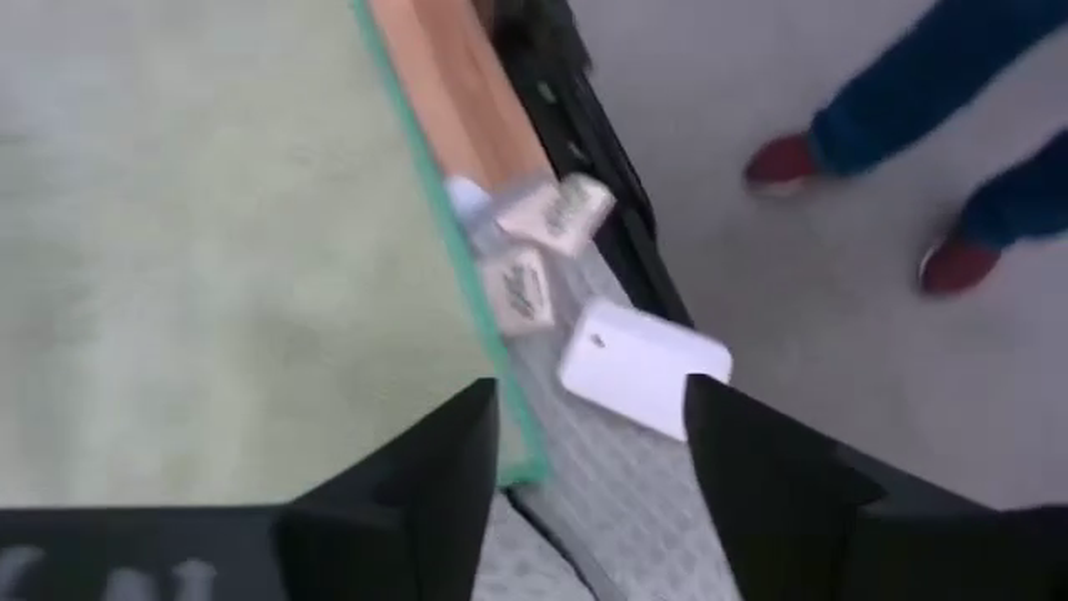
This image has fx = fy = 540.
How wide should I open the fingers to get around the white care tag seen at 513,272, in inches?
0.8 in
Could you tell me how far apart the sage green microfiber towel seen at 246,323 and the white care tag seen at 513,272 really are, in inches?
3.8 in
